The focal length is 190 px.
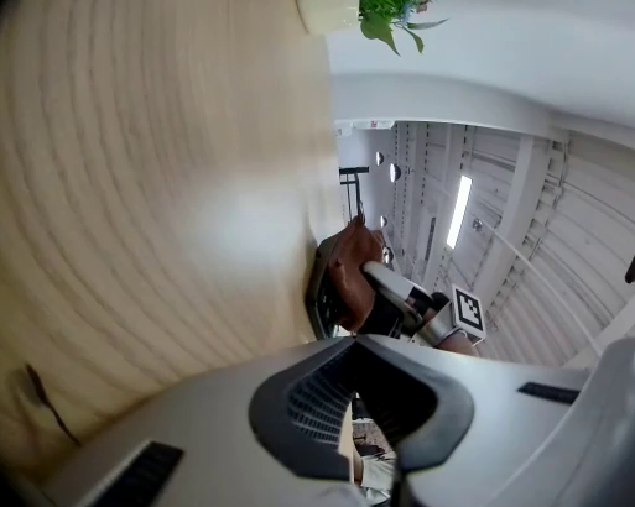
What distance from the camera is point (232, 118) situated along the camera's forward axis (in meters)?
0.073

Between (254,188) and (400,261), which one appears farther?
(400,261)

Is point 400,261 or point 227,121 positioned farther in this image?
point 400,261

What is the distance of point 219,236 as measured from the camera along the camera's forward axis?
7.3 cm

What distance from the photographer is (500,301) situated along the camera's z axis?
1.973 metres

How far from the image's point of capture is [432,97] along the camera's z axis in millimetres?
791

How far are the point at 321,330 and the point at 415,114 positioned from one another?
1.341m

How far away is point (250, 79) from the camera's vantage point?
0.080m

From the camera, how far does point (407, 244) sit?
4.592 m

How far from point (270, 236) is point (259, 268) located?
25mm

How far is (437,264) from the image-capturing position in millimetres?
3795

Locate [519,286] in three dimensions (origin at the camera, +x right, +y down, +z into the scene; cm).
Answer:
(261.7, 49.9, 159.6)

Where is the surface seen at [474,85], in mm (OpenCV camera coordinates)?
(951, -1079, 648)

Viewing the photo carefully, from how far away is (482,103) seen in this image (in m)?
0.709

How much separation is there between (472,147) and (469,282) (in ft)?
8.012

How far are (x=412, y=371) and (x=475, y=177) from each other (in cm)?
356.8

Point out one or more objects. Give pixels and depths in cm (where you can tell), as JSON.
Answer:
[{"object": "calculator", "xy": [319, 289]}, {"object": "cloth", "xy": [348, 264], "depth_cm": 24.4}]

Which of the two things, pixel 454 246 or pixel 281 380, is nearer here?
pixel 281 380
